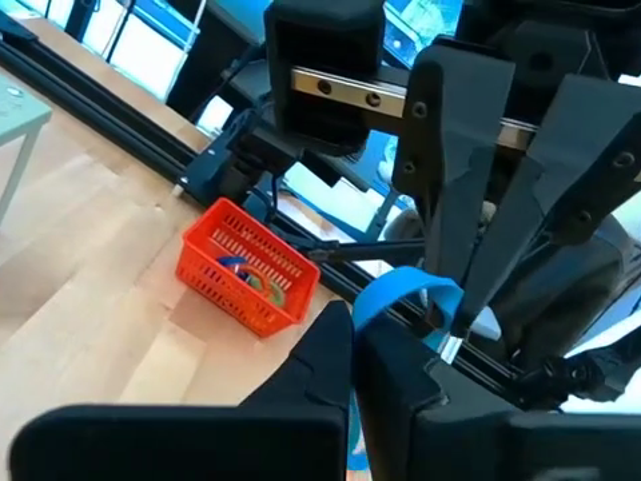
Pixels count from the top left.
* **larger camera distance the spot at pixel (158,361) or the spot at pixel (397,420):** spot at pixel (158,361)
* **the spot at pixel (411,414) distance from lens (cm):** 6.0
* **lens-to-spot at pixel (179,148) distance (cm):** 61.0
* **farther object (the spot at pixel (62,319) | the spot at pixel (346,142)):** spot at pixel (62,319)
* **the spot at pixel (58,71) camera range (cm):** 57.4
